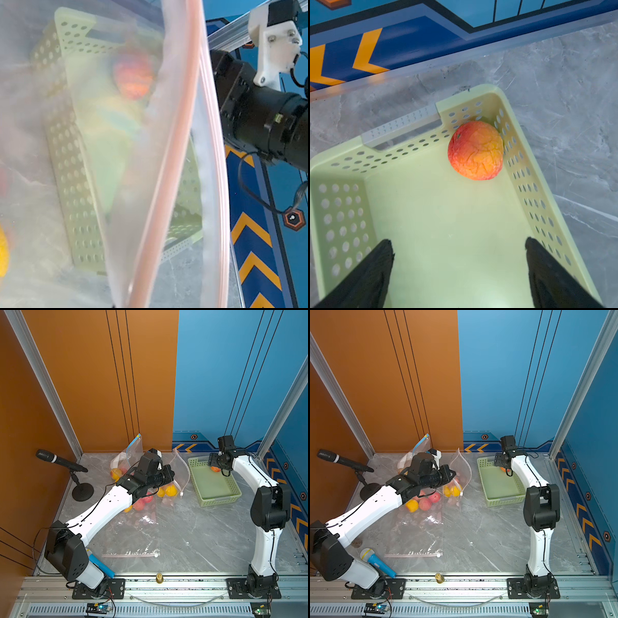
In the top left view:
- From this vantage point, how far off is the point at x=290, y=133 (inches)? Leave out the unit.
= 10.5
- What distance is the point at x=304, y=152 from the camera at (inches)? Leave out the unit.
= 10.2
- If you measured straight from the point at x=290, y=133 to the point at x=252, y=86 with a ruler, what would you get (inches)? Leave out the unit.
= 2.4
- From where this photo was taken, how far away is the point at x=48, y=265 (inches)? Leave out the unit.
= 13.6
